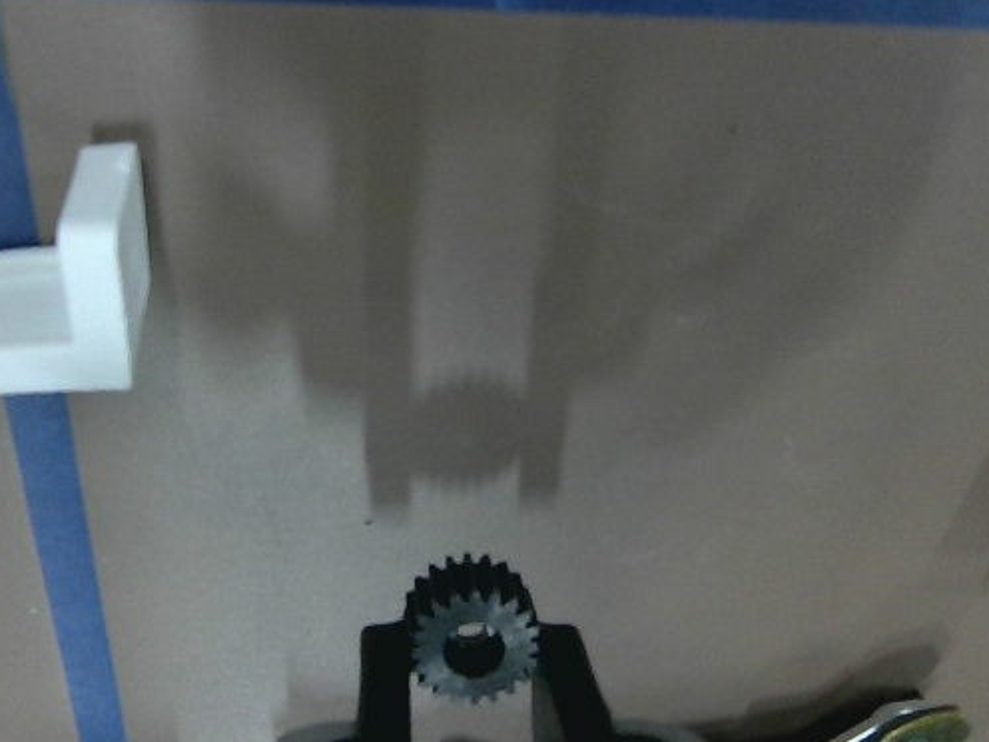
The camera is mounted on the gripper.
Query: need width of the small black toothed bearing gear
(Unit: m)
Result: roughly 0.020 metres
